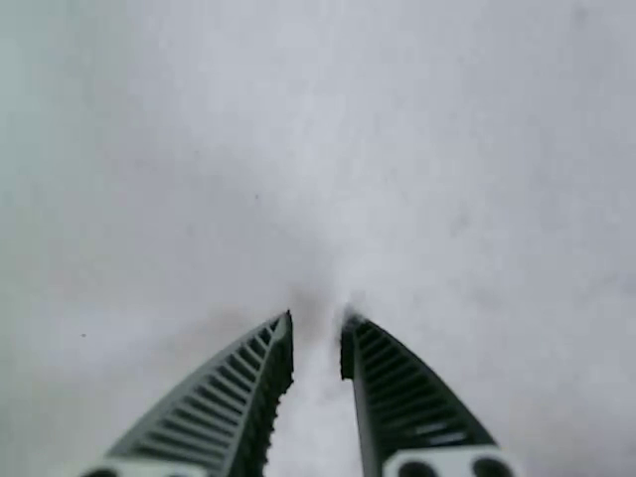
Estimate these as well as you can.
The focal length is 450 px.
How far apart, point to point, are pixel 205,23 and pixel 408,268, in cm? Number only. 9.7
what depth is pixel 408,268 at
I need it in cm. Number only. 13.9
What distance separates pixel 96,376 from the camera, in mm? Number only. 138
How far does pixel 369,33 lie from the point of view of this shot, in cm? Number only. 13.7
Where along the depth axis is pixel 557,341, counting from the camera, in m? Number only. 0.140
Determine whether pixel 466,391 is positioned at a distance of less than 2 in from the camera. Nope.
